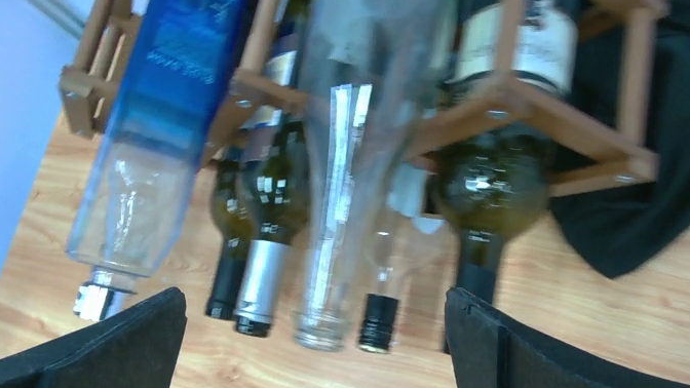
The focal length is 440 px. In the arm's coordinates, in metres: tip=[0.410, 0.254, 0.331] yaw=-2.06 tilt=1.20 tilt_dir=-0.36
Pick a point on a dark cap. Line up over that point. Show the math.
Dark cap: pixel (379, 316)
Where the gripper would land: (426, 351)
Error right in the picture ~ -0.026 m
Error up in the picture ~ 0.023 m
Picture right, in the arm's axes = (cos(yaw), sin(yaw)) = (cos(-2.06), sin(-2.06)) = (-0.470, -0.883)
Picture up, in the arm's axes = (-sin(yaw), cos(yaw)) = (0.883, -0.470)
Move = error right * picture right + error up * picture up = -0.026 * (-0.470, -0.883) + 0.023 * (0.883, -0.470) = (0.033, 0.012) m
Goal = tip + move = (0.410, 0.254) + (0.033, 0.012) = (0.443, 0.266) m
Distance to move = sqrt(0.033**2 + 0.012**2) = 0.035 m
Lined up before the move (within 0.02 m)? 0.035 >= 0.02, so no
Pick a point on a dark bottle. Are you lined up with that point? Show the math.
Dark bottle: pixel (491, 180)
Where the gripper would land: (426, 351)
Error right in the picture ~ 0.067 m
Error up in the picture ~ 0.090 m
Picture right, in the arm's axes = (cos(yaw), sin(yaw)) = (cos(-2.06), sin(-2.06)) = (-0.470, -0.883)
Picture up, in the arm's axes = (-sin(yaw), cos(yaw)) = (0.883, -0.470)
Move = error right * picture right + error up * picture up = 0.067 * (-0.470, -0.883) + 0.090 * (0.883, -0.470) = (0.048, -0.101) m
Goal = tip + move = (0.410, 0.254) + (0.048, -0.101) = (0.458, 0.153) m
Distance to move = sqrt(0.048**2 + (-0.101)**2) = 0.112 m
Lined up (within 0.02 m)? 0.112 >= 0.02, so no
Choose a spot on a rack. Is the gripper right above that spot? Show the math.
Rack: pixel (509, 101)
Where the gripper would land: (426, 351)
Error right in the picture ~ 0.077 m
Error up in the picture ~ 0.103 m
Picture right, in the arm's axes = (cos(yaw), sin(yaw)) = (cos(-2.06), sin(-2.06)) = (-0.470, -0.883)
Picture up, in the arm's axes = (-sin(yaw), cos(yaw)) = (0.883, -0.470)
Move = error right * picture right + error up * picture up = 0.077 * (-0.470, -0.883) + 0.103 * (0.883, -0.470) = (0.055, -0.116) m
Goal = tip + move = (0.410, 0.254) + (0.055, -0.116) = (0.465, 0.138) m
Distance to move = sqrt(0.055**2 + (-0.116)**2) = 0.128 m
Lined up (within 0.02 m)? 0.128 >= 0.02, so no
